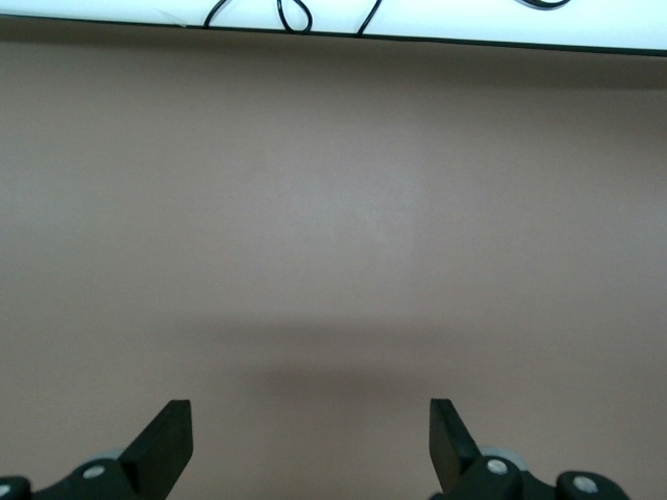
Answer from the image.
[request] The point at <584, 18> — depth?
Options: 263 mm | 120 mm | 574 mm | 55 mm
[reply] 574 mm
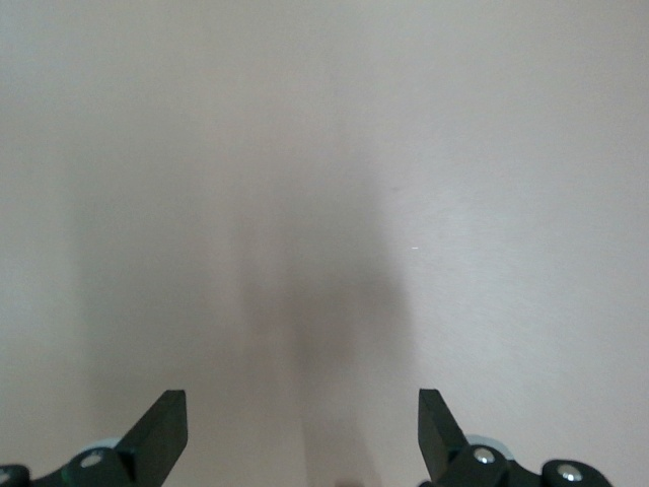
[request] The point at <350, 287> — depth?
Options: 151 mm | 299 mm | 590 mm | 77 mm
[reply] 299 mm
